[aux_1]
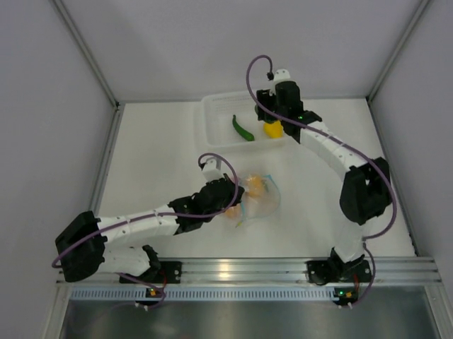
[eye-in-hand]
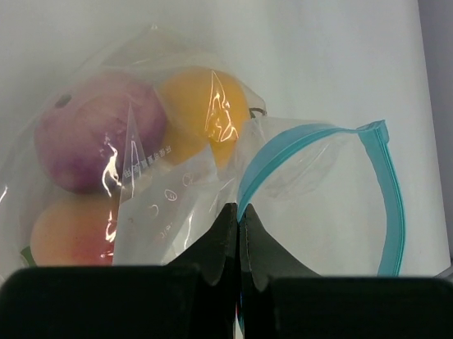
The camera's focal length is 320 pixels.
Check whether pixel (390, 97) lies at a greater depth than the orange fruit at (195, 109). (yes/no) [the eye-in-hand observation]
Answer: Yes.
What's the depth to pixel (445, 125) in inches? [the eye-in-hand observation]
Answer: 23 inches.
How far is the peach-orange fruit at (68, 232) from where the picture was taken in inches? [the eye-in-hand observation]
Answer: 8 inches.
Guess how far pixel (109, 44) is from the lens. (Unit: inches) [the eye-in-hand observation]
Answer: 10 inches.
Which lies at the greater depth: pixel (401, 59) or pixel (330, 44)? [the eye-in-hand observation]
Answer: Pixel (401, 59).
